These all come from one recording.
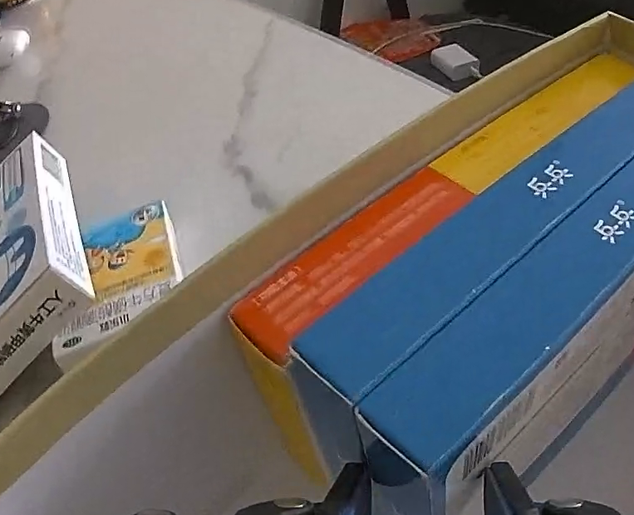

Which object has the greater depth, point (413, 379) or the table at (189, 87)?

the table at (189, 87)

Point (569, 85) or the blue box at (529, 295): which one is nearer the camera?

the blue box at (529, 295)

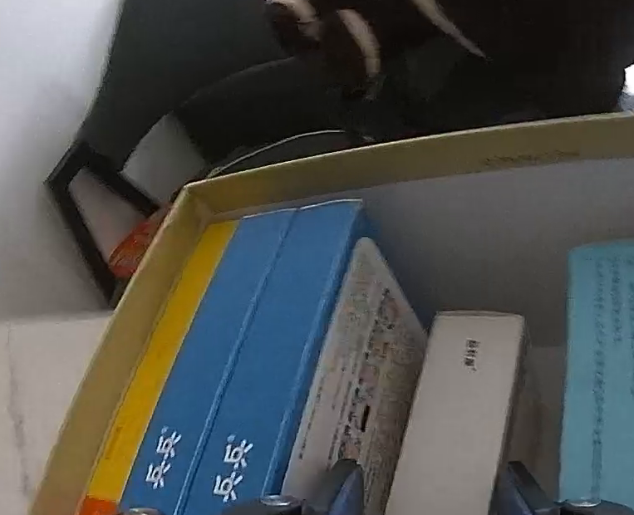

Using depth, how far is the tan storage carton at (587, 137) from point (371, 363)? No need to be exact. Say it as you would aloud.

nine centimetres

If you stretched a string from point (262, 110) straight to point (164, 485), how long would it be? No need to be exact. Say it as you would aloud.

ninety-eight centimetres

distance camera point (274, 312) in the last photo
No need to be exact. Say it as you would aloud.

seventeen centimetres

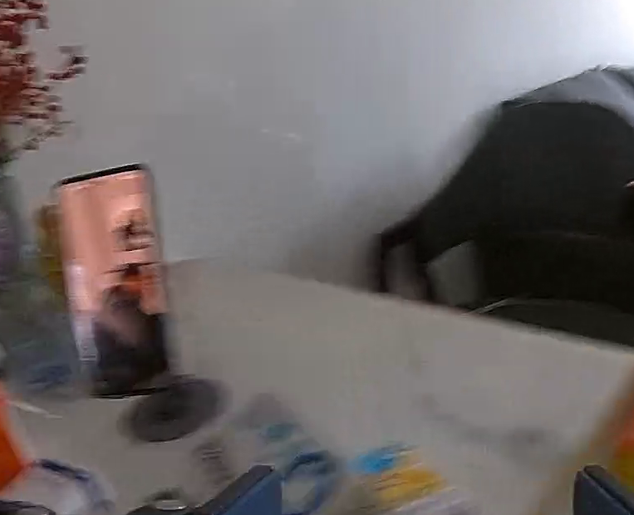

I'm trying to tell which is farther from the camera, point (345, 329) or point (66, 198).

point (345, 329)

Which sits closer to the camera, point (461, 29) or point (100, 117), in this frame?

point (100, 117)

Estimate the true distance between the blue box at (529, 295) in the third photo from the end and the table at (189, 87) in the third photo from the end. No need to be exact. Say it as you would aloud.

thirty-five centimetres

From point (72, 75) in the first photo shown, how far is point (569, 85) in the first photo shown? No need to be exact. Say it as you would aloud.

forty-one centimetres

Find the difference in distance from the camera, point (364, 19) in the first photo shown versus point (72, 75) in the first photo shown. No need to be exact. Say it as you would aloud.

fifty-six centimetres

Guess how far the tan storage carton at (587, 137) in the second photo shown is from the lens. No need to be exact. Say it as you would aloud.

sixteen centimetres

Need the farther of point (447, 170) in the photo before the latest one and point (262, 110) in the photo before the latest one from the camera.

point (262, 110) in the photo before the latest one

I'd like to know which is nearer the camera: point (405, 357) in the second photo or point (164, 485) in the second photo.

point (164, 485) in the second photo

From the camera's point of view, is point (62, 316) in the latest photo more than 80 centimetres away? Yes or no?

no

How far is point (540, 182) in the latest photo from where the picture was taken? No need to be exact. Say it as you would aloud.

one hundred eleven centimetres

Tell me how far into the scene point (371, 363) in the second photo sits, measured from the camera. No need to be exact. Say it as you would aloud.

seventeen centimetres

